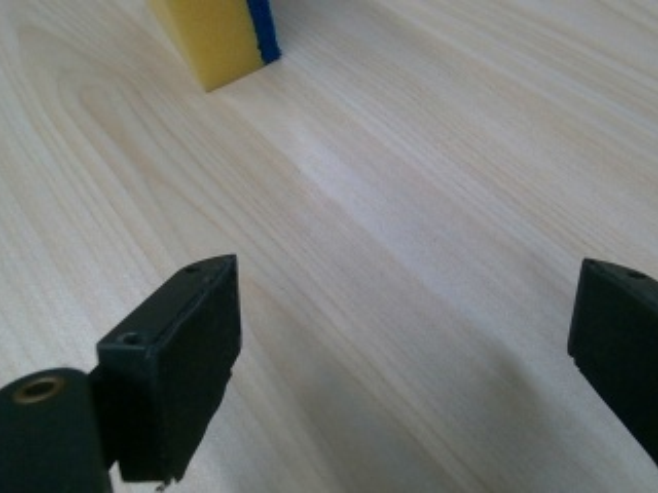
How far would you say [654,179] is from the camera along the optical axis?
0.139 m

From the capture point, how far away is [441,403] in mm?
116

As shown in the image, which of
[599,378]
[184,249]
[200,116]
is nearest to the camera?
[599,378]

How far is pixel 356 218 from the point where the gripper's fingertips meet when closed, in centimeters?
3.6

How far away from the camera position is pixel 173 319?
7.0 cm

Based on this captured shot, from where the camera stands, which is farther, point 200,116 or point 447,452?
point 200,116

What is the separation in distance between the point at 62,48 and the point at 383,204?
0.153 metres

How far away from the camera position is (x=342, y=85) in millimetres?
169

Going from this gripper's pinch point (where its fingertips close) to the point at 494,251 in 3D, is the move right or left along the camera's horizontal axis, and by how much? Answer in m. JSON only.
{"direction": "right", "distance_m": 0.034}

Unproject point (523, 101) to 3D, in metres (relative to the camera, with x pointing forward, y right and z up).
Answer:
(0.158, 0.071, 0.053)

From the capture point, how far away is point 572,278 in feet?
0.418

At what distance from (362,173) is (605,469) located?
0.108 meters

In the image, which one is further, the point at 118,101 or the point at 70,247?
the point at 118,101

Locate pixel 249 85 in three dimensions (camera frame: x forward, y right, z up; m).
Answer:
(0.173, -0.030, 0.062)

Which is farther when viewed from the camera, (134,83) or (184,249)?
(134,83)

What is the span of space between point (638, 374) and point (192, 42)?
15.7cm

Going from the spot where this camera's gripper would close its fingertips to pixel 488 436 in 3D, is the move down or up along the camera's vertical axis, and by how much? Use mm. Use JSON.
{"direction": "down", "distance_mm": 42}

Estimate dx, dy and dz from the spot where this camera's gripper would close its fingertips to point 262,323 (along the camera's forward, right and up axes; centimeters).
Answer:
(1.9, -3.6, -1.6)

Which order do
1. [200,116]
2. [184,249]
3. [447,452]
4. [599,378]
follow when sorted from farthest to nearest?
1. [200,116]
2. [184,249]
3. [447,452]
4. [599,378]

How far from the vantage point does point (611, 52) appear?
165mm

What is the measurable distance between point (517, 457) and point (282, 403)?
6.1cm

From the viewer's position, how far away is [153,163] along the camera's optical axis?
16.1 centimetres

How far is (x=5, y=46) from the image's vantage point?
0.643 feet

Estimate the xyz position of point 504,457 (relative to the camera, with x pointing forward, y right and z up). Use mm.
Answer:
(108, 44, -53)

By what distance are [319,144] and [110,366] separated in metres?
0.110

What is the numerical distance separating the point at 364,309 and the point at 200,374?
6.1 centimetres

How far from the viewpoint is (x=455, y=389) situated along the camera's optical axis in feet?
0.383
